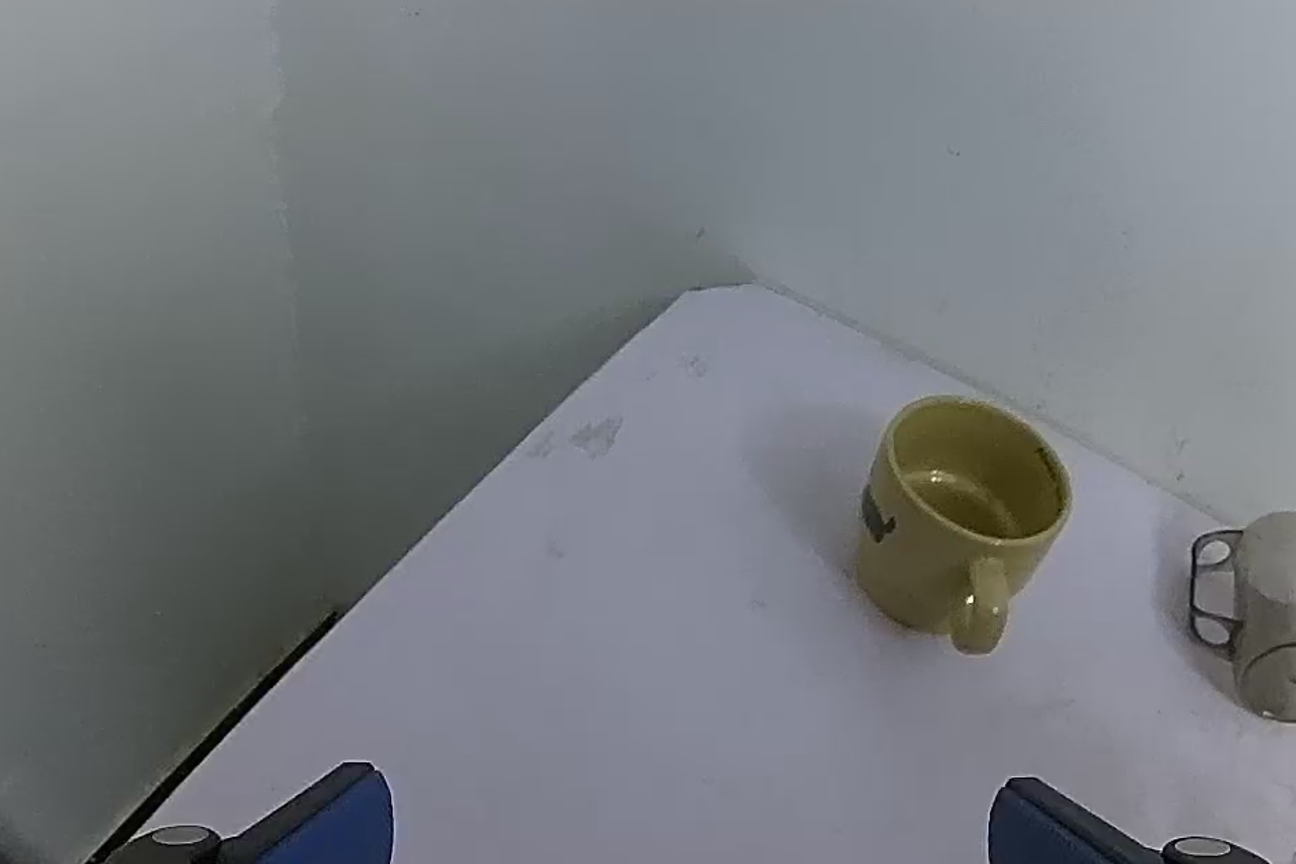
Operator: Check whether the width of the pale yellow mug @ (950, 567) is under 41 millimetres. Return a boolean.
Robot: False
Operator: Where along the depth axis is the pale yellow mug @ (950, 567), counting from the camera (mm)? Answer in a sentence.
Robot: The distance from the camera to the pale yellow mug @ (950, 567) is 418 millimetres.
